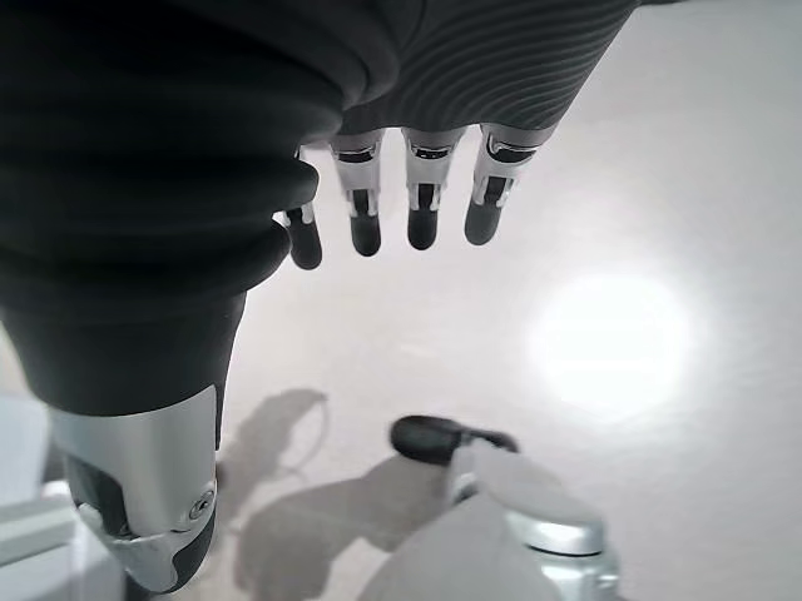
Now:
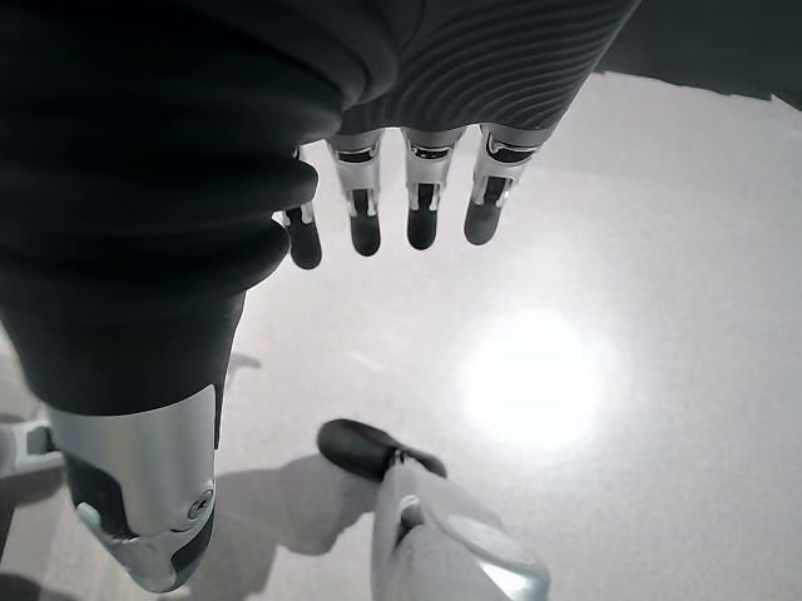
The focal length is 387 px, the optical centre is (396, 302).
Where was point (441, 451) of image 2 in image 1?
[509, 426]
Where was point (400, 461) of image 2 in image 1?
[466, 443]
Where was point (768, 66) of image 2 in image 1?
out of view
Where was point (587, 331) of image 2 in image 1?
[629, 277]
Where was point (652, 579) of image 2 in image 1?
[761, 514]
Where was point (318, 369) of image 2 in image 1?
[376, 374]
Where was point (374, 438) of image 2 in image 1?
[440, 427]
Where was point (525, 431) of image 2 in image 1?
[589, 390]
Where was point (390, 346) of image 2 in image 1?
[436, 337]
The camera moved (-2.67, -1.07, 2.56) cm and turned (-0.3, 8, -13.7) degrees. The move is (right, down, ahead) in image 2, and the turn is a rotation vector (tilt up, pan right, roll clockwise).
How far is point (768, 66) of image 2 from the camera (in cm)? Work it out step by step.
Same point in image 1: out of view, so can't triangulate
Depth by eye ≈ 59.9 cm
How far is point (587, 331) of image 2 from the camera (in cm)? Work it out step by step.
Same point in image 1: (629, 277)
Lens distortion: small
Without the rotation = (629, 277) rotated by (0.3, -8, 13.7) degrees = (561, 323)
Parallax in x = 561 − 587 = -26 px
Pixels from centre = 561 − 396 = 165 px
Depth = (focal length × move right − pixels from centre × move ahead) / parallax = (387 × (-2.67) − 165 × 2.56) / (-26) = (-1033.29 − 422.4) / (-26) = -1455.69 / (-26) = 56.0 cm
